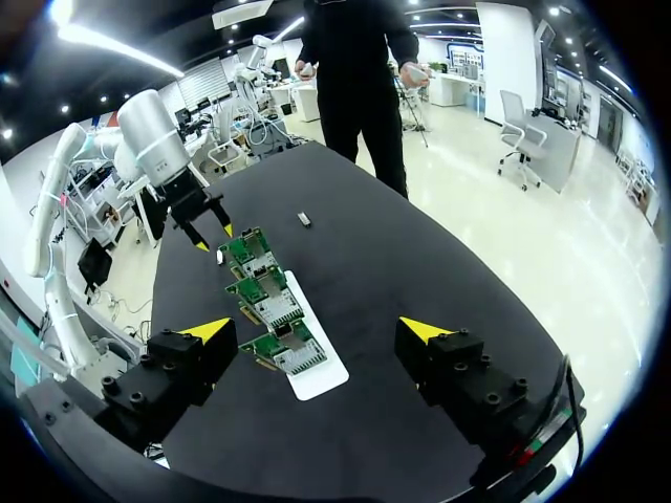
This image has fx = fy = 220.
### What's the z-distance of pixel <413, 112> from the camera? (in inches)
Pixel <413, 112> sits about 95.8 in away.

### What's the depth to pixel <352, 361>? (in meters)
It's 0.280 m away.

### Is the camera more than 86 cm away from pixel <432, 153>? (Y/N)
Y

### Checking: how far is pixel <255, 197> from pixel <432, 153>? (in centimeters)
About 221.6 cm.

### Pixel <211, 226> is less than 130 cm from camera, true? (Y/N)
Y

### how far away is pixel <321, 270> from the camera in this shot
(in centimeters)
Depth: 40.4 cm.

